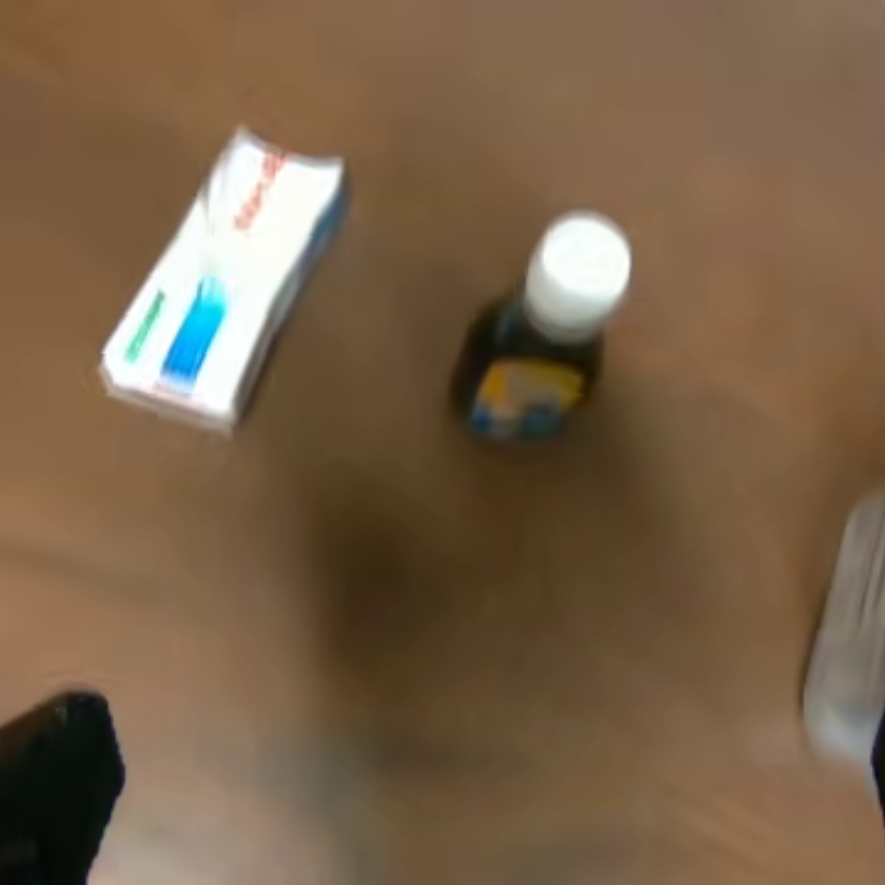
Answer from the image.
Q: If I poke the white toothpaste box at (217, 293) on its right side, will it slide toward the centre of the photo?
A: no
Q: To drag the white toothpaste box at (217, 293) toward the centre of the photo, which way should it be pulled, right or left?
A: right
